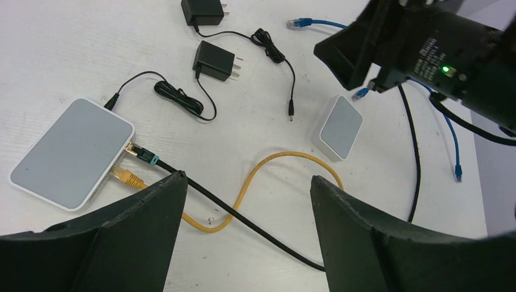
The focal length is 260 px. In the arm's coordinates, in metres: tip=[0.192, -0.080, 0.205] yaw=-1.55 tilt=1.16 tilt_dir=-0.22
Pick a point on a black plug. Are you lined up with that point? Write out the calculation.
Black plug: at (213, 60)
Spot straight below the gripper: (173, 192)
Offset right in the image ≈ 0.034 m
Offset up in the image ≈ 0.172 m
Image right, in the arm's axes = (cos(yaw), sin(yaw)) = (cos(-1.55), sin(-1.55)) = (0.021, -1.000)
Image up, in the arm's axes = (-sin(yaw), cos(yaw)) = (1.000, 0.021)
Move = offset right × image right + offset up × image up = 0.034 × (0.021, -1.000) + 0.172 × (1.000, 0.021) = (0.173, -0.030) m
New position = tip + move = (0.192, -0.080) + (0.173, -0.030) = (0.365, -0.110) m
Length of the move = √(0.173² + (-0.030)²) = 0.176 m
Lined up (within 0.02 m)? 0.176 ≥ 0.02, so no
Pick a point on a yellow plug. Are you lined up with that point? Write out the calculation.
Yellow plug: at (126, 176)
Spot straight below the gripper: (173, 192)
Offset right in the image ≈ -0.055 m
Offset up in the image ≈ 0.014 m
Image right, in the arm's axes = (cos(yaw), sin(yaw)) = (cos(-1.55), sin(-1.55)) = (0.021, -1.000)
Image up, in the arm's axes = (-sin(yaw), cos(yaw)) = (1.000, 0.021)
Move = offset right × image right + offset up × image up = -0.055 × (0.021, -1.000) + 0.014 × (1.000, 0.021) = (0.013, 0.055) m
New position = tip + move = (0.192, -0.080) + (0.013, 0.055) = (0.205, -0.025) m
Length of the move = √(0.013² + 0.055²) = 0.057 m
Lined up (within 0.02 m)? 0.057 ≥ 0.02, so no
